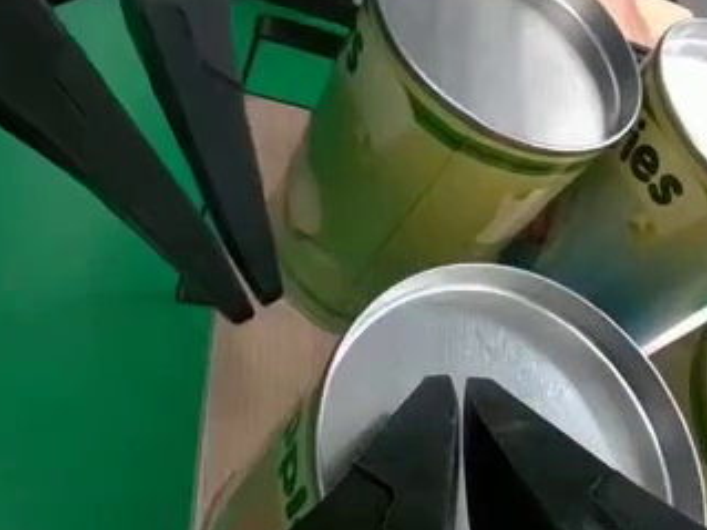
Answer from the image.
> Tell me how far into the scene the point at [603, 200] sits, measured from the camera.
a. 776 mm
b. 383 mm
c. 189 mm
d. 1571 mm
c
> Which of the two, the point at [324, 32] or the point at [187, 23], is further from the camera?
a. the point at [187, 23]
b. the point at [324, 32]
b
> How far away does the point at [32, 369] sit from the point where this was shot?
a. 526 mm
b. 201 mm
c. 850 mm
d. 325 mm
d
> The point at [89, 269] to the point at [38, 444], how far?
a. 41 mm
b. 88 mm
c. 185 mm
d. 392 mm
b
> What depth would a depth sensor at the camera report for the point at [89, 269]?
a. 358 mm
b. 197 mm
c. 108 mm
a
> The point at [439, 513] or the point at [38, 444]: which one is farther away from the camera?
a. the point at [38, 444]
b. the point at [439, 513]
a
> Calculate the distance from the point at [324, 32] to the point at [187, 23].
a. 647 mm
b. 1082 mm
c. 387 mm
d. 232 mm
c
> What's the as-the-crow-flies distance from the point at [439, 513] to the point at [603, 200]?
a. 309 mm
b. 143 mm
b
